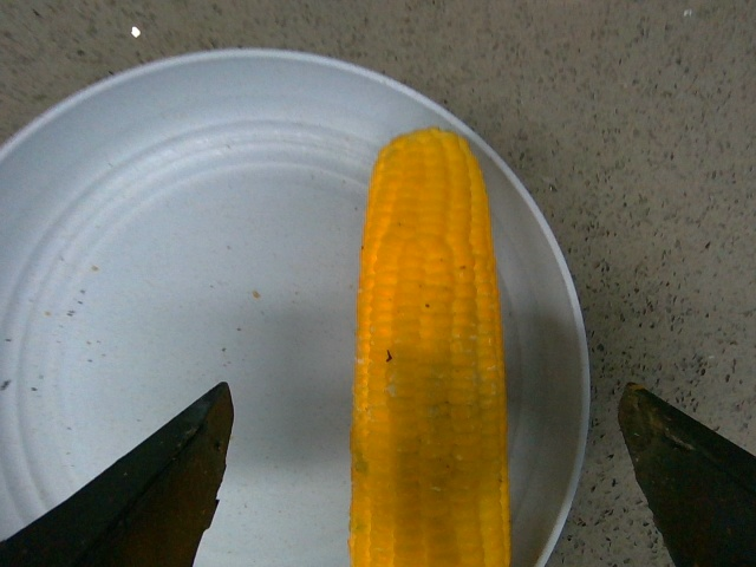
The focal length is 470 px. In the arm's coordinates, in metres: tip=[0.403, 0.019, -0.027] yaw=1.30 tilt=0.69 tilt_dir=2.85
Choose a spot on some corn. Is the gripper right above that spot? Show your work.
Corn: pixel (429, 410)
Where the gripper would land: (404, 388)
Offset right in the picture ≈ 0.007 m
Offset up in the picture ≈ -0.005 m
Picture right, in the arm's axes = (cos(yaw), sin(yaw)) = (cos(1.30), sin(1.30)) = (0.267, 0.964)
Picture up, in the arm's axes = (-sin(yaw), cos(yaw)) = (-0.964, 0.267)
Move = offset right × picture right + offset up × picture up = 0.007 × (0.267, 0.964) + (-0.005) × (-0.964, 0.267) = (0.007, 0.005) m
New position = tip + move = (0.403, 0.019) + (0.007, 0.005) = (0.410, 0.024) m
Length of the move = √(0.007² + 0.005²) = 0.009 m
Lined up (within 0.02 m)? 0.009 < 0.02, so yes
